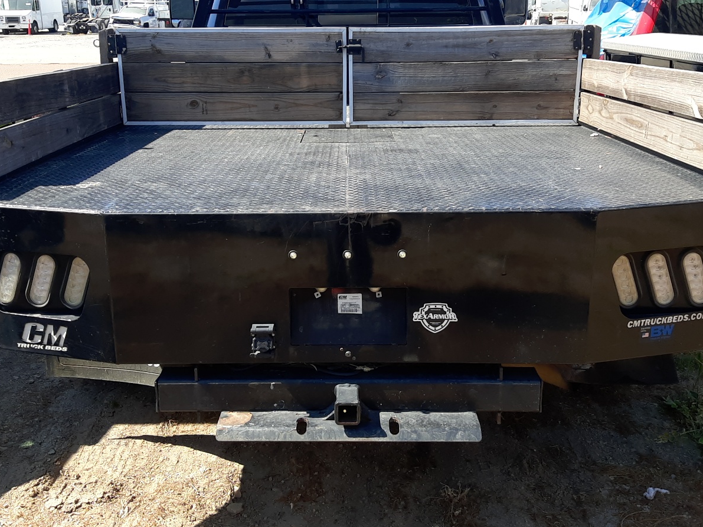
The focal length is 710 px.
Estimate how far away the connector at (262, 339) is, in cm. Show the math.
Endpoints: (262, 323), (262, 354)
Physical size ≈ 8.7 cm
Size in the image = 354 − 323 = 31 px
Distance from the camera = focal length × physical size / size in the image = 710 × 8.7 / 31 = 199.3 cm
